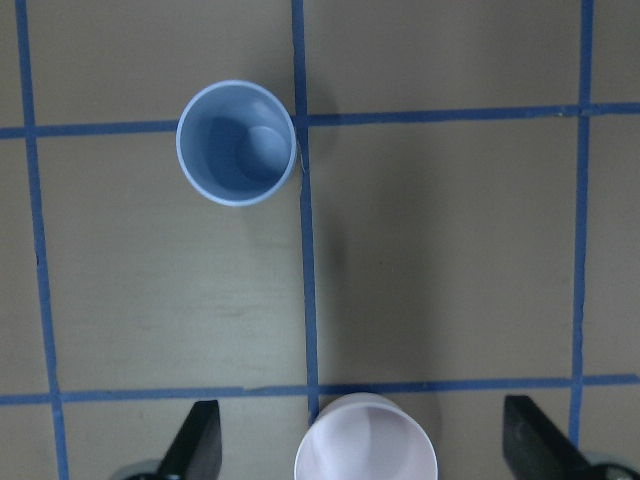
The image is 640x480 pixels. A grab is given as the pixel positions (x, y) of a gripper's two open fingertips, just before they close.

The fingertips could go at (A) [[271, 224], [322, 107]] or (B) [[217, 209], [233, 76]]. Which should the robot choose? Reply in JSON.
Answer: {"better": "B", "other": "slips"}

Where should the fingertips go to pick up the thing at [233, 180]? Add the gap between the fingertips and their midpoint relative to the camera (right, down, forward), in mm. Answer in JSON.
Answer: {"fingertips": [[218, 206], [270, 84]], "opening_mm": 90, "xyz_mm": [-55, -63, 314]}

